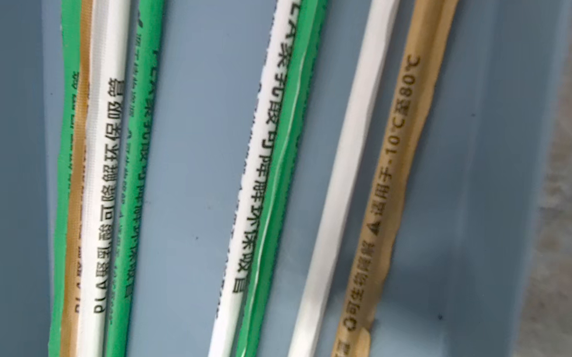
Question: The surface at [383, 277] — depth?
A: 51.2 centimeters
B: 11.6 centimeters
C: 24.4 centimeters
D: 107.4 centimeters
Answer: B

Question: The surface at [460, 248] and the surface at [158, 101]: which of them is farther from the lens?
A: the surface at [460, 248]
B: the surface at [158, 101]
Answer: B

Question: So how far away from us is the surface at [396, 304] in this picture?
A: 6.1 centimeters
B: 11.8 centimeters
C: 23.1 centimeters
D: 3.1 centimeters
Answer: B

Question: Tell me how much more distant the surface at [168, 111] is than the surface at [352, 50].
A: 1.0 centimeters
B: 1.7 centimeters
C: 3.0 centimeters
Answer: C

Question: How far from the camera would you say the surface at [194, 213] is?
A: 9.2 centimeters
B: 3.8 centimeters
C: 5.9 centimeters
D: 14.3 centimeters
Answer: D

